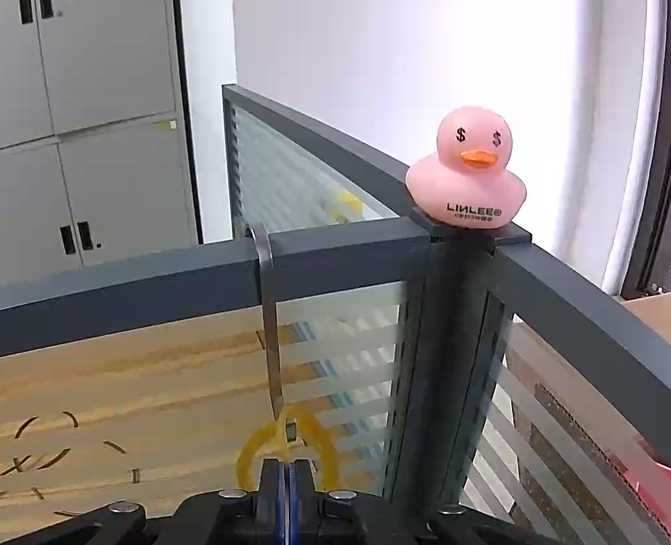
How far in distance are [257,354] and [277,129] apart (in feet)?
1.134

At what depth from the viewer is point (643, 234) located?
1.115 m

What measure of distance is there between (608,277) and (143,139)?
1.561 meters

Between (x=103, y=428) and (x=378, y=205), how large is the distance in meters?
0.191

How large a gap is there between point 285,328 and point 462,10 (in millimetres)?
948

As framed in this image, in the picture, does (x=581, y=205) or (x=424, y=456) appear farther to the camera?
(x=581, y=205)

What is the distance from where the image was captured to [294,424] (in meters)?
0.204

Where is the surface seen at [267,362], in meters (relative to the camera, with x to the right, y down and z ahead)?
(-0.026, 0.034, 0.190)

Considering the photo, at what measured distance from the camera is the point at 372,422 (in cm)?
23.0

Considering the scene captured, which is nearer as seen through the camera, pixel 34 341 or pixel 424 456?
pixel 34 341

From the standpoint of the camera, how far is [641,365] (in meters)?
0.124

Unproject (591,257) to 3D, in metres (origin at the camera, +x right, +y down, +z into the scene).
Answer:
(0.675, -0.062, 1.207)

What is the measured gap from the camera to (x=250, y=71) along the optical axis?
0.823m

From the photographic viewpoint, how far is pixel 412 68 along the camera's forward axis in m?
0.926

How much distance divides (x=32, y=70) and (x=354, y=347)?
5.856 feet

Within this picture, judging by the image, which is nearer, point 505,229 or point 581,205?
point 505,229

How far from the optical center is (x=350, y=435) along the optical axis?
22.4cm

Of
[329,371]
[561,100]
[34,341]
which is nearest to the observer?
[34,341]

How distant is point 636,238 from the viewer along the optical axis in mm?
1137

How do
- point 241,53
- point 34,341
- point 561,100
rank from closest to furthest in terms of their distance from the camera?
1. point 34,341
2. point 241,53
3. point 561,100

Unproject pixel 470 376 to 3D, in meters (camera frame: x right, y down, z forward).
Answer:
(0.061, 0.045, 0.218)

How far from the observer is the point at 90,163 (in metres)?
1.653

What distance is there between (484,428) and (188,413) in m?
0.134
